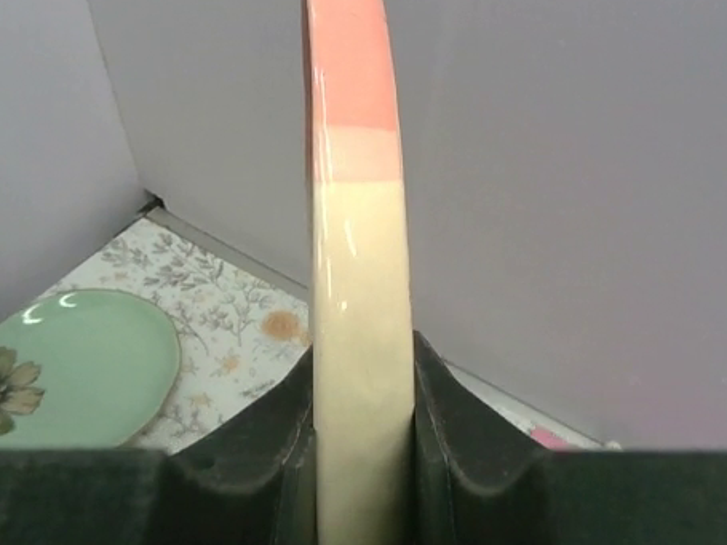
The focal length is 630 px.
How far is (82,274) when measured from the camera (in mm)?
697

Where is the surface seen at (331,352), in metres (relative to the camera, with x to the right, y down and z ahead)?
(-0.004, 0.010, 0.083)

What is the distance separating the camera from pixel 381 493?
0.267 ft

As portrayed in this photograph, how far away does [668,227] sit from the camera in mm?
425

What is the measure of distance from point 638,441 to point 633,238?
0.226 metres

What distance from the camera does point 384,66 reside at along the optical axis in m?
0.094

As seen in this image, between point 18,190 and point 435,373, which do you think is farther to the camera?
point 18,190

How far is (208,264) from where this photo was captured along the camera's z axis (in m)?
0.713

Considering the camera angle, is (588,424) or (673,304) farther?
(588,424)

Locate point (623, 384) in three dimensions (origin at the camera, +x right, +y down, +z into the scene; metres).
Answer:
(0.226, 0.097, 0.538)

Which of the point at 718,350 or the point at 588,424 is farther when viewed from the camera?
the point at 588,424

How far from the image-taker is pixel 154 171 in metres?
0.751

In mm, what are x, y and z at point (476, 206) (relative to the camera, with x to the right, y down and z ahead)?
(93, -53, 509)

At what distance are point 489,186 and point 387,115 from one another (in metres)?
0.412

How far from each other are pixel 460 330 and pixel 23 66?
48.5cm

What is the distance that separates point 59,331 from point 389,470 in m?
0.638

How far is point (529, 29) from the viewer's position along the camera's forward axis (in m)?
0.394

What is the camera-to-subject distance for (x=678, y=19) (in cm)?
34.2

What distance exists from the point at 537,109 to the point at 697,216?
127 mm

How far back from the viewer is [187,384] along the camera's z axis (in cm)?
60.8

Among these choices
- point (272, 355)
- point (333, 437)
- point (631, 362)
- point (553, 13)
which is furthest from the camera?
point (272, 355)

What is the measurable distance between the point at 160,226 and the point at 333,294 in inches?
28.04

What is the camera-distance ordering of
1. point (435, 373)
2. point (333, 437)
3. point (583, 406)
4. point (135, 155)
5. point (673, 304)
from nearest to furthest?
point (333, 437)
point (435, 373)
point (673, 304)
point (583, 406)
point (135, 155)
